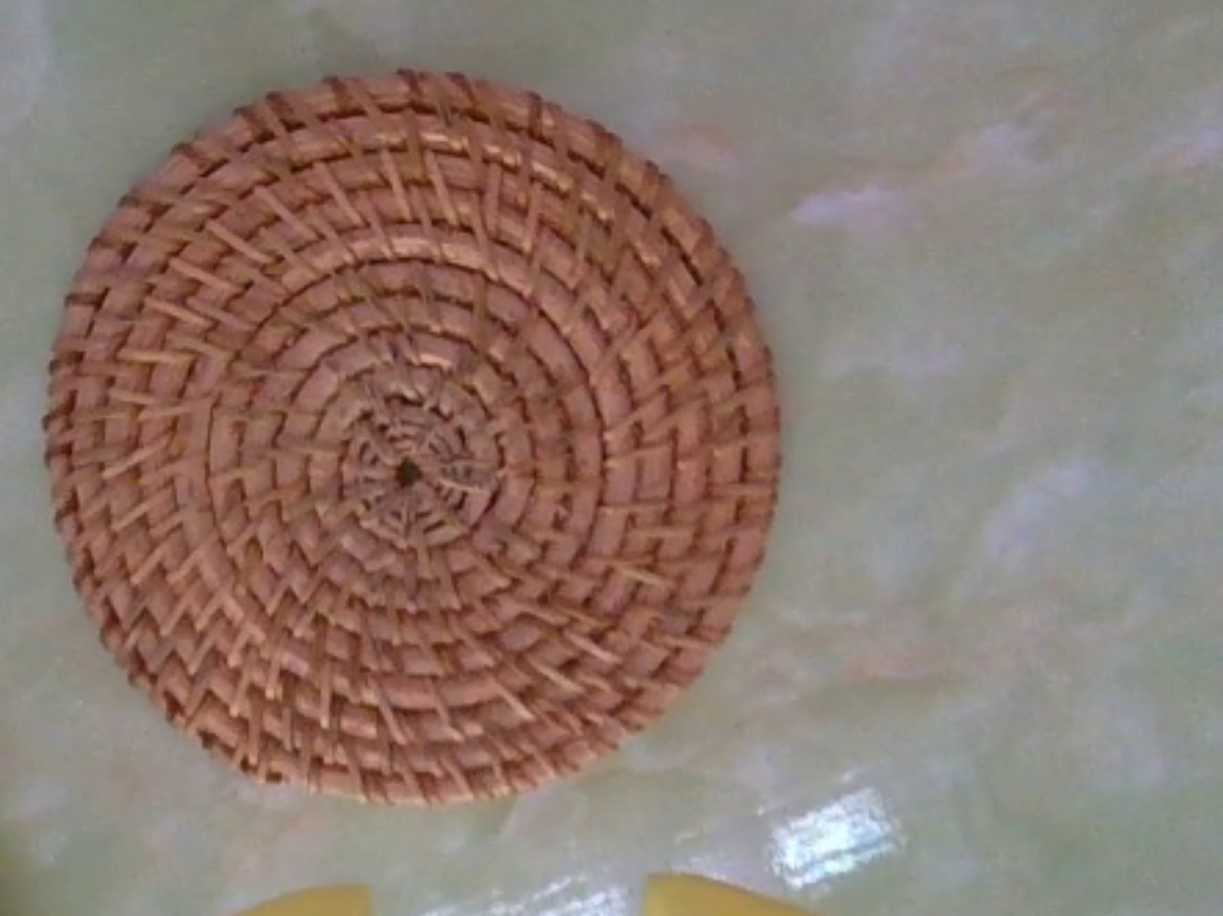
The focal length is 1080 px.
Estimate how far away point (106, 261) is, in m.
0.154
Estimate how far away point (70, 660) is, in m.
0.167
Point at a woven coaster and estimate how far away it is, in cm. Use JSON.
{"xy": [410, 424], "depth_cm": 15.7}
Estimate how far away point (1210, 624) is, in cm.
16.5
